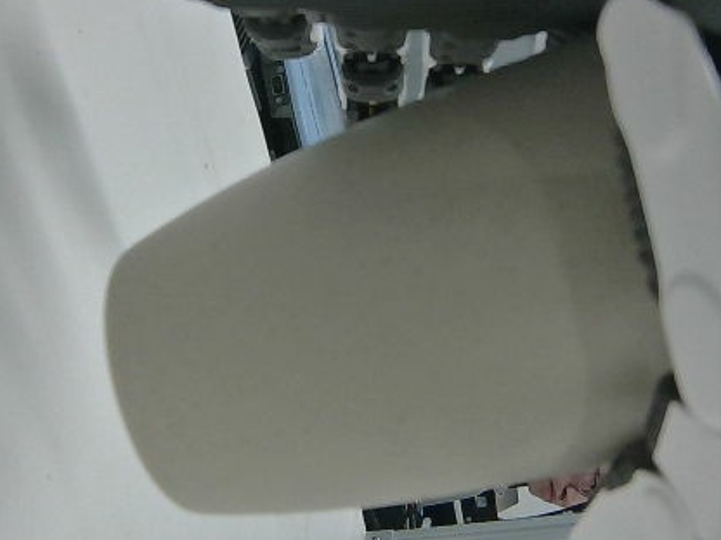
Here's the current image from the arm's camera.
### Tell me the distance from the viewpoint to pixel (26,196). Use a full sentence.
The distance from the camera to pixel (26,196) comes out to 259 mm.

### Tell me the distance from the viewpoint to pixel (28,265). Use a full sentence.
The distance from the camera to pixel (28,265) comes out to 255 mm.

### Tell me the distance from the viewpoint to pixel (106,85). Use a full sentence.
The distance from the camera to pixel (106,85) comes out to 324 mm.

### Tell me the distance from the viewpoint to pixel (75,308). Use a full sentence.
The distance from the camera to pixel (75,308) comes out to 280 mm.

### Tell me the distance from the viewpoint to pixel (71,473). Use a full sentence.
The distance from the camera to pixel (71,473) comes out to 265 mm.

### Tell me the distance from the viewpoint to pixel (432,532). Use a full sentence.
The distance from the camera to pixel (432,532) comes out to 699 mm.

### What distance is pixel (210,400) from the camera at? Use a full sentence.
From the viewpoint of this photo, pixel (210,400) is 124 mm away.

### What's the as-the-crow-flies distance from pixel (26,196) to pixel (210,400)? Use a full sentence.
The distance separating pixel (26,196) and pixel (210,400) is roughly 165 mm.

